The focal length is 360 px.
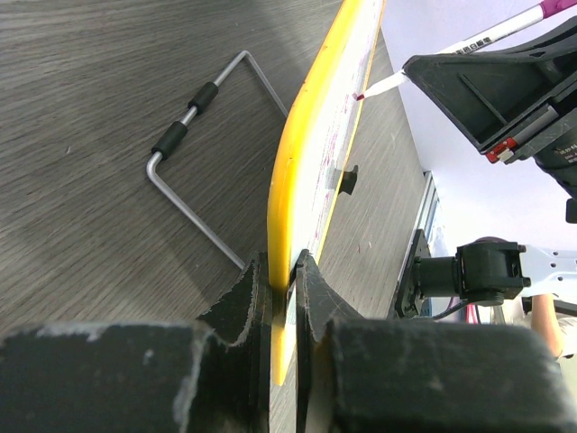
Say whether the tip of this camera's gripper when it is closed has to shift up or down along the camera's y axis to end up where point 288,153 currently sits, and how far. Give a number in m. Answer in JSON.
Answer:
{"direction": "up", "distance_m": 0.033}

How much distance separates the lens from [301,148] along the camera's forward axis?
3.28 inches

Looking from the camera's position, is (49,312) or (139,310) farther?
(139,310)

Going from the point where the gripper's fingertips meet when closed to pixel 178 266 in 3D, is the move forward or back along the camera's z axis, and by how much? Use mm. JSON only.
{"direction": "forward", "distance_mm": 62}

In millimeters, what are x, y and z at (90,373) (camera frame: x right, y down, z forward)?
(-18, 14, 31)

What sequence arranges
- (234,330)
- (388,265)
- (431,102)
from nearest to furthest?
(234,330) → (388,265) → (431,102)

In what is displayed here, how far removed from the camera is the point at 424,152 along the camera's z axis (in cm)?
75.7

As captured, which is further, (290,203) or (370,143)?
(370,143)

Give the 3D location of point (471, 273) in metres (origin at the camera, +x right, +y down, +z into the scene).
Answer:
(0.255, 0.078, 0.494)

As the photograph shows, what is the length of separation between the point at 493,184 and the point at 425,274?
1.118 ft

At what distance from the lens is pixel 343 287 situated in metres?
0.38

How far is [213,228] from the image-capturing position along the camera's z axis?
23.8 centimetres

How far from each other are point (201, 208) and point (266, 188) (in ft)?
0.24

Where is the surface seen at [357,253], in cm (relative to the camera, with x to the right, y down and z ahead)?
(8.1, 4.2, 42.1)

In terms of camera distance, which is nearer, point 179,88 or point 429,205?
point 179,88

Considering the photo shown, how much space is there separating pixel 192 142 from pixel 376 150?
35.1 cm

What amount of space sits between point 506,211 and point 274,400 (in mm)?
724

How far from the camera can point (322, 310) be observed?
0.280 ft

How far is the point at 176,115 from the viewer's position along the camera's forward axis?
225mm

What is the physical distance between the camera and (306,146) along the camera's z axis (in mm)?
85

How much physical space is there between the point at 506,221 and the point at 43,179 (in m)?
0.87

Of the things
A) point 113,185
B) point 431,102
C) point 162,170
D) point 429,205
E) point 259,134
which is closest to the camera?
point 113,185

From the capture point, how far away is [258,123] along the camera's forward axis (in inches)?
11.59

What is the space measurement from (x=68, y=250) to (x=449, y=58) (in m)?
0.26

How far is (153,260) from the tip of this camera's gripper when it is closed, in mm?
87

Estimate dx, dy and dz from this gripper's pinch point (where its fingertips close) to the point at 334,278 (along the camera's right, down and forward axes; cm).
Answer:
(5.0, 4.3, 21.7)

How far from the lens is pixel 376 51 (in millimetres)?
590
